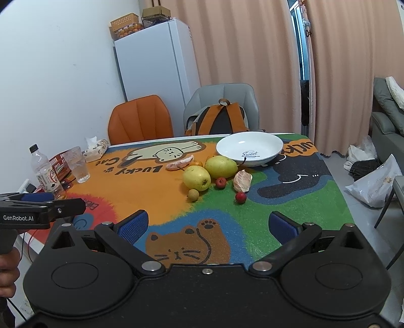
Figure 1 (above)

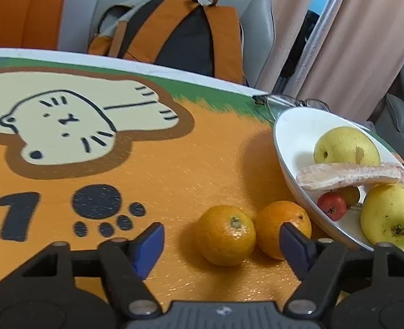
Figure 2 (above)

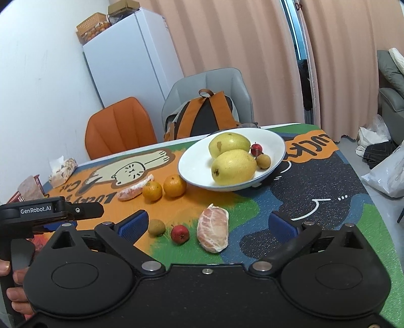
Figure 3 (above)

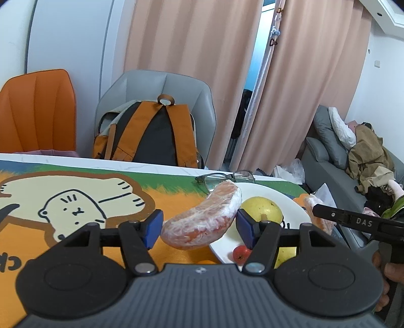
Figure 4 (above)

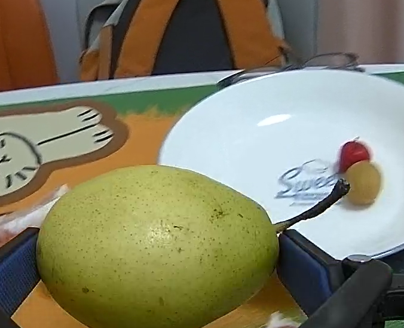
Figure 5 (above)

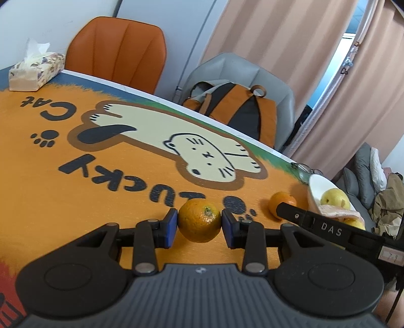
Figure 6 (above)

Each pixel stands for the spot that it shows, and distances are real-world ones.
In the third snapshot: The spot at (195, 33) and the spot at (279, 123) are 103.1 centimeters apart.
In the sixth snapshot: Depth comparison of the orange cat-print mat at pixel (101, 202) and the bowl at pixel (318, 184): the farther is the bowl.
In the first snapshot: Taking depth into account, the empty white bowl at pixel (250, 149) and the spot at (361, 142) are 186.2 centimeters apart.
